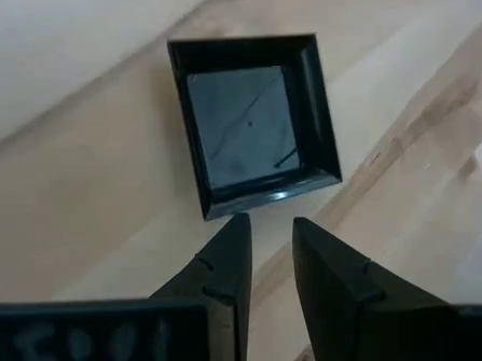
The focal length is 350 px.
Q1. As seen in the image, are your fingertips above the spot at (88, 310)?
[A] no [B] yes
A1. [B] yes

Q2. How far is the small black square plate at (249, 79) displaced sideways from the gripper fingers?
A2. left by 0.8cm

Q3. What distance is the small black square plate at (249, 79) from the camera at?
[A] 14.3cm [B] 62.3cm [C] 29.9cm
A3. [A] 14.3cm

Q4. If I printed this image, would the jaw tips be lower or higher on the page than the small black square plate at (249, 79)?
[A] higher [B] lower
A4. [B] lower

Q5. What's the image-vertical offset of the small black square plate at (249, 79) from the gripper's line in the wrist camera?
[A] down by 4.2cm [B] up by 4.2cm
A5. [B] up by 4.2cm

